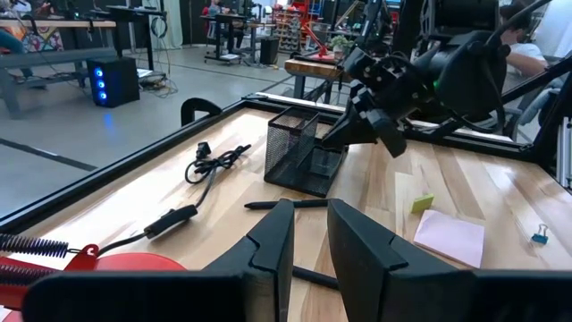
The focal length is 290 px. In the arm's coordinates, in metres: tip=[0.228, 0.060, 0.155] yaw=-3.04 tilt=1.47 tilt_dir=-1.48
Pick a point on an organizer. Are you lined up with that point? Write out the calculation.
Organizer: pixel (302, 165)
Going straight down, the gripper lands: below the picture
Offset right in the picture ≈ 0.027 m
Offset up in the picture ≈ 0.364 m
Picture right, in the arm's axes = (cos(yaw), sin(yaw)) = (cos(-3.04), sin(-3.04)) = (-0.995, -0.101)
Picture up, in the arm's axes = (-sin(yaw), cos(yaw)) = (0.101, -0.995)
Move = offset right × picture right + offset up × picture up = 0.027 × (-0.995, -0.101) + 0.364 × (0.101, -0.995) = (0.010, -0.365) m
New position = tip + move = (0.228, 0.060) + (0.010, -0.365) = (0.238, -0.305) m
Distance to move = √(0.010² + (-0.365)²) = 0.365 m
Lined up (within 0.02 m)? 0.365 ≥ 0.02, so no
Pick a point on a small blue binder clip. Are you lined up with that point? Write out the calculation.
Small blue binder clip: pixel (539, 237)
Going straight down, the gripper lands: below the picture
Offset right in the picture ≈ 0.336 m
Offset up in the picture ≈ 0.210 m
Picture right, in the arm's axes = (cos(yaw), sin(yaw)) = (cos(-3.04), sin(-3.04)) = (-0.995, -0.101)
Picture up, in the arm's axes = (-sin(yaw), cos(yaw)) = (0.101, -0.995)
Move = offset right × picture right + offset up × picture up = 0.336 × (-0.995, -0.101) + 0.210 × (0.101, -0.995) = (-0.313, -0.243) m
New position = tip + move = (0.228, 0.060) + (-0.313, -0.243) = (-0.085, -0.183) m
Distance to move = √((-0.313)² + (-0.243)²) = 0.396 m
Lined up (within 0.02 m)? 0.396 ≥ 0.02, so no
